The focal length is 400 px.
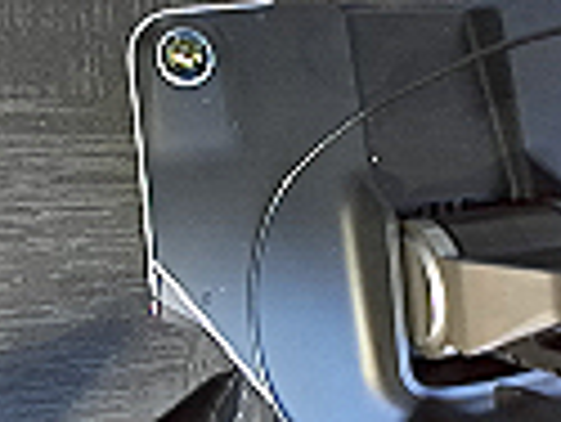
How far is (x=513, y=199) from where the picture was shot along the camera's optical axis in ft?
1.522

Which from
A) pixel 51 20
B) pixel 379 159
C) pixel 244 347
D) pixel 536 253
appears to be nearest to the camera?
pixel 536 253

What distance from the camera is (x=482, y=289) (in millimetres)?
285

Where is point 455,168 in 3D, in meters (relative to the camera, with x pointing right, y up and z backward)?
(0.203, 0.049, -0.462)

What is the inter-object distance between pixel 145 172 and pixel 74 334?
0.401 metres

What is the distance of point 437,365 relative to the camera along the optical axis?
1.282 feet

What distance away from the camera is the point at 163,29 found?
0.400 metres

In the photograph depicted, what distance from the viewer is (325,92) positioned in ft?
1.388

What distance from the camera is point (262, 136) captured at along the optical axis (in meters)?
0.407

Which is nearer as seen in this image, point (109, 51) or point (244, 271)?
point (244, 271)

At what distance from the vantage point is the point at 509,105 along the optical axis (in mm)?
465

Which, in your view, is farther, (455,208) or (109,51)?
(109,51)

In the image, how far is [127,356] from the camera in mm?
658

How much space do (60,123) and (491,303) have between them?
2.096ft

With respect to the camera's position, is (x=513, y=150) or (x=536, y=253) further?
(x=513, y=150)

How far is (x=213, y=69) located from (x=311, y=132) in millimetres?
116

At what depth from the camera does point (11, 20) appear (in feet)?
2.033

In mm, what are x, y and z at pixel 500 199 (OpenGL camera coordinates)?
(259, 13, -465)

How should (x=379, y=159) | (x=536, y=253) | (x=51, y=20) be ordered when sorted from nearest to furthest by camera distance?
(x=536, y=253)
(x=379, y=159)
(x=51, y=20)

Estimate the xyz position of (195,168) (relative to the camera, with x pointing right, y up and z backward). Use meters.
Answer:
(-0.082, 0.041, -0.394)

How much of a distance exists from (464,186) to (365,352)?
0.224 meters

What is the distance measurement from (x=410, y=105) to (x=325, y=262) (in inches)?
8.60

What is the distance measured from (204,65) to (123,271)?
397 millimetres
